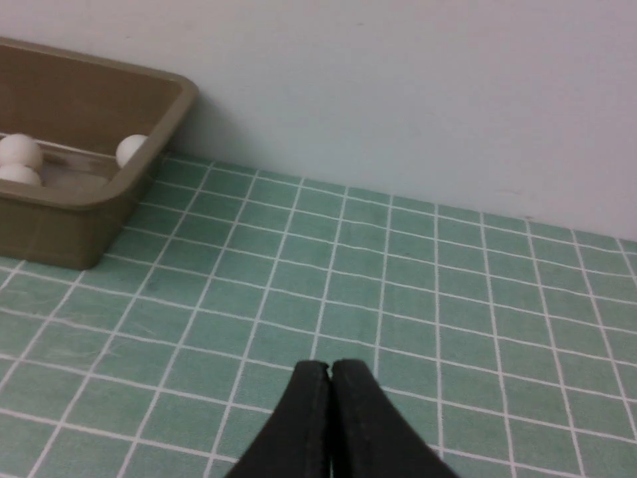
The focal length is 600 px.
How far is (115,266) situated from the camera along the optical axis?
0.467 meters

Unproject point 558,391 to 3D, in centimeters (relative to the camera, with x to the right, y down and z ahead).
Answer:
(16.5, 10.5, 41.8)

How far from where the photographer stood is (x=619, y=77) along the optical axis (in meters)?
0.516

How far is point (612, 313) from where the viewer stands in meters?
0.503

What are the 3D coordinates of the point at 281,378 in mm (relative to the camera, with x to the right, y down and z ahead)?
(-25, 91, 393)

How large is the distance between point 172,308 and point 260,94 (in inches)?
9.27

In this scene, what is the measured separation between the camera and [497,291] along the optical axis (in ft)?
1.665

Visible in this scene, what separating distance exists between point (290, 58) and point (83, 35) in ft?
0.622

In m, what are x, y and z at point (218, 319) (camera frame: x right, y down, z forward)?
(-0.072, 0.058, 0.432)

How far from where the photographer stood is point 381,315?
1.514ft

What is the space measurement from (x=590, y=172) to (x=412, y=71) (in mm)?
196

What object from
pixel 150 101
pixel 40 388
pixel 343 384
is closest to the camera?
pixel 343 384

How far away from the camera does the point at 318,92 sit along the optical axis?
56.3cm

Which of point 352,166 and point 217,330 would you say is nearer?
point 217,330

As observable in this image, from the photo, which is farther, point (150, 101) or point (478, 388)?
point (150, 101)

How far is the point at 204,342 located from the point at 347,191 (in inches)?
10.29

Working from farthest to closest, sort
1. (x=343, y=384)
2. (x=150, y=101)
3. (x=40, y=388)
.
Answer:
(x=150, y=101) > (x=40, y=388) > (x=343, y=384)

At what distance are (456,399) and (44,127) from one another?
0.436 metres

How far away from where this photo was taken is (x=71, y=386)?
1.197 ft

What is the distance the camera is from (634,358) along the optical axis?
0.458 metres

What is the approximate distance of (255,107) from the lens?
1.897ft

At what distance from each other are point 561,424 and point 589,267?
8.31 inches

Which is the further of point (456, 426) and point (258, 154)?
point (258, 154)
